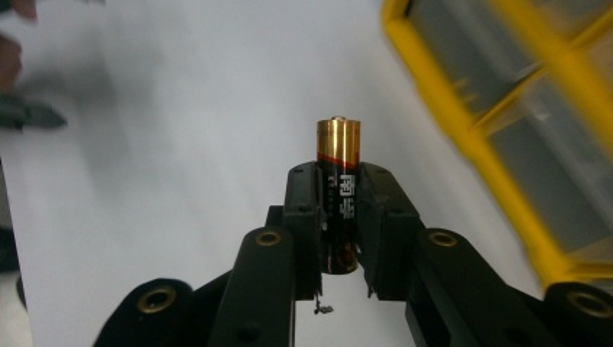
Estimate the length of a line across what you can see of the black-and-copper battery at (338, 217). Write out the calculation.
Actual size ≈ 4.9 cm
Edges: (338, 117), (338, 273)
Size in pixels = 273 − 117 = 156 px
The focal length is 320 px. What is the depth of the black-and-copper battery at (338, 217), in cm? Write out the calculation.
Depth = focal length × actual size ÷ size in pixels = 320 × 4.9 ÷ 156 = 10.1 cm
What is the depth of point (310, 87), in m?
0.293
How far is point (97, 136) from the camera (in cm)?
28.0
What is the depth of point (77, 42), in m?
0.309
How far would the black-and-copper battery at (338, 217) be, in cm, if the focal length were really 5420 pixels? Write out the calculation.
Depth = focal length × actual size ÷ size in pixels = 5420 × 4.9 ÷ 156 = 170.2 cm
